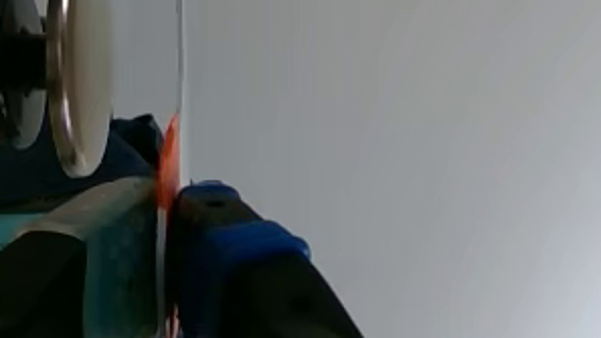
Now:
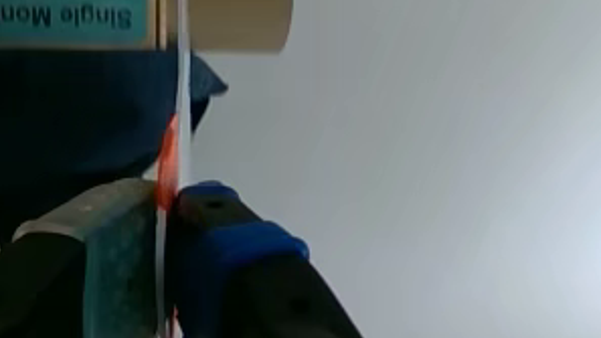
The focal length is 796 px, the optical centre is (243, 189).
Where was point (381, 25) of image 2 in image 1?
[347, 252]
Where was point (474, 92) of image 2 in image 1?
[444, 309]
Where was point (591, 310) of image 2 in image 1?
out of view
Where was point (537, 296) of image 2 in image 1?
out of view
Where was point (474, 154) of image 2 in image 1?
out of view
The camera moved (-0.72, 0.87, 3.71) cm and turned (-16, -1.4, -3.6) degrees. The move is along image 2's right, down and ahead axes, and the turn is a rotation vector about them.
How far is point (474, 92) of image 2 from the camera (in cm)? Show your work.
In image 1: (444, 309)
Lens distortion: small
With the camera's turn undone = (444, 309) rotated by (16, 1.4, 3.6) degrees = (463, 99)
Parallax in x = 463 - 474 = -11 px
Pixels from centre = 463 - 243 = 220 px
Depth = (focal length · move right - pixels from centre · move ahead) / parallax = (796 · (-0.72) - 220 · 3.71) / (-11) = (-573.12 - 816.2) / (-11) = -1389.32 / (-11) = 126.3 cm
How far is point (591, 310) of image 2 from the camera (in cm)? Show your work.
In image 1: out of view, so can't triangulate
Estimated depth ≈ 179.4 cm
